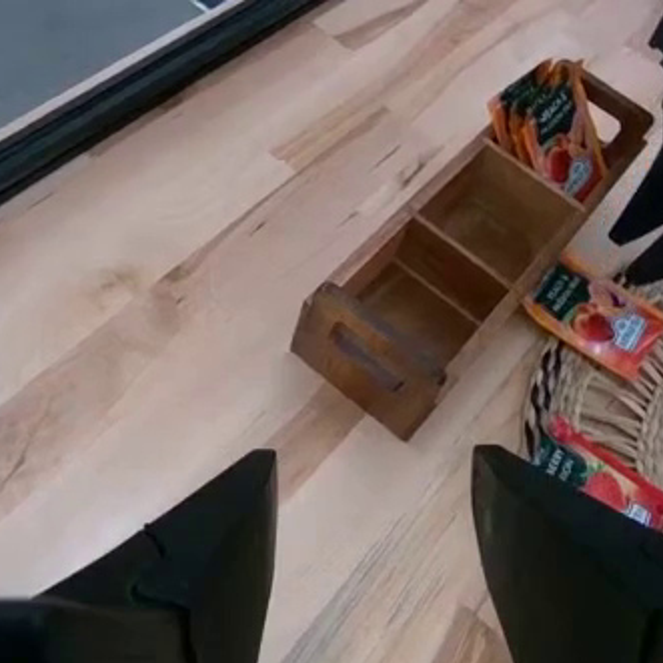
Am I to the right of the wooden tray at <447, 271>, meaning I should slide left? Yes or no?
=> no
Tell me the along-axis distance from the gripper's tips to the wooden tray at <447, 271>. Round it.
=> about 25cm
